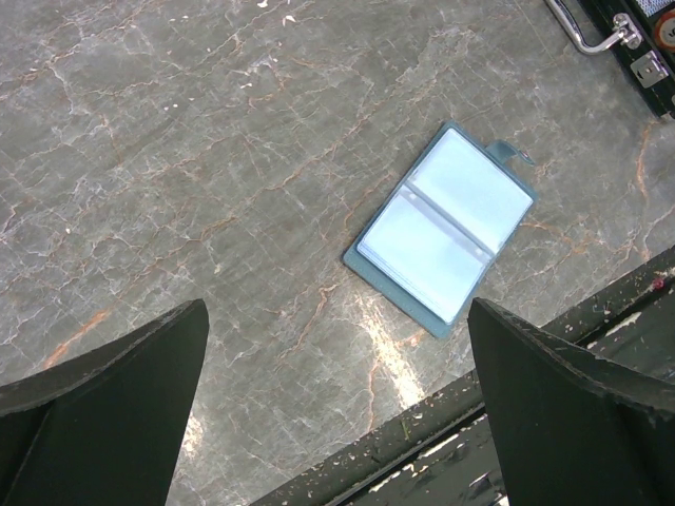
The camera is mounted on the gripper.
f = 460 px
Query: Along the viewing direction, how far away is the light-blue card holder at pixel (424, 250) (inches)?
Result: 14.4
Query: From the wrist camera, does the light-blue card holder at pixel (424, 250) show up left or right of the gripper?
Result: right
